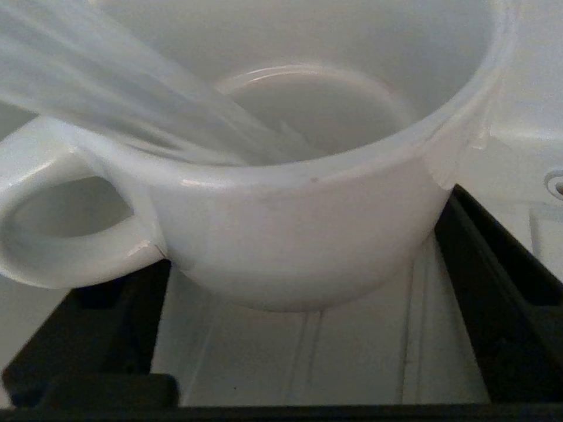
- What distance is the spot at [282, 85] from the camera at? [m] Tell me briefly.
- From where the picture was taken, the spot at [282, 85] is about 0.144 meters away.
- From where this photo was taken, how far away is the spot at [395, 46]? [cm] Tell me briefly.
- From the lens, the spot at [395, 46] is about 12.4 centimeters away.
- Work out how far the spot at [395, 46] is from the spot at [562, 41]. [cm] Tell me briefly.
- The spot at [562, 41] lies at a distance from the spot at [395, 46] of about 5.2 centimeters.
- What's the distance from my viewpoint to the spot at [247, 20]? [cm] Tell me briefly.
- Seen from the camera, the spot at [247, 20] lies at a depth of 13.4 centimeters.
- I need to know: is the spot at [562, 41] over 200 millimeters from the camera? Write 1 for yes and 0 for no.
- 0
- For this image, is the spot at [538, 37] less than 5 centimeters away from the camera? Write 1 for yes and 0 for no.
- 0
